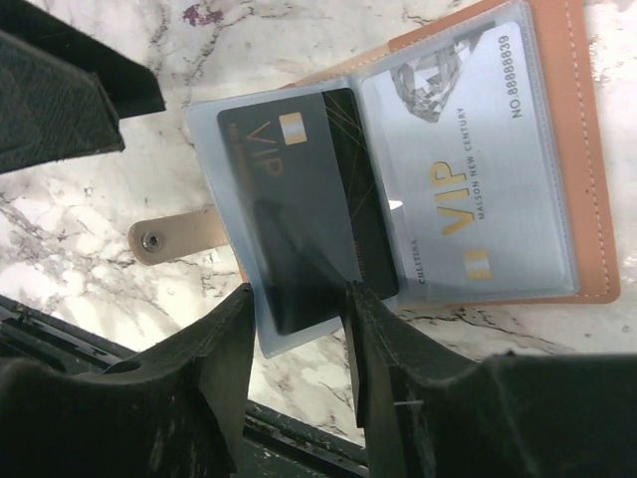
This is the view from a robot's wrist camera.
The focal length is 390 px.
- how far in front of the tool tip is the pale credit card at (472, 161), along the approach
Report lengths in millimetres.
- 27 millimetres
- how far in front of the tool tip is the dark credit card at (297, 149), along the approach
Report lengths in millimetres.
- 32 millimetres
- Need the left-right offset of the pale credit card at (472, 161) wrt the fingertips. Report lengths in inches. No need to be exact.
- right by 2 inches
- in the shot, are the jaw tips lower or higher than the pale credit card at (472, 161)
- lower
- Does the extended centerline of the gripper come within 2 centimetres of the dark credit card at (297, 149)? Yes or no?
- no
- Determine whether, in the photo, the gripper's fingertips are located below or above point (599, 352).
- above
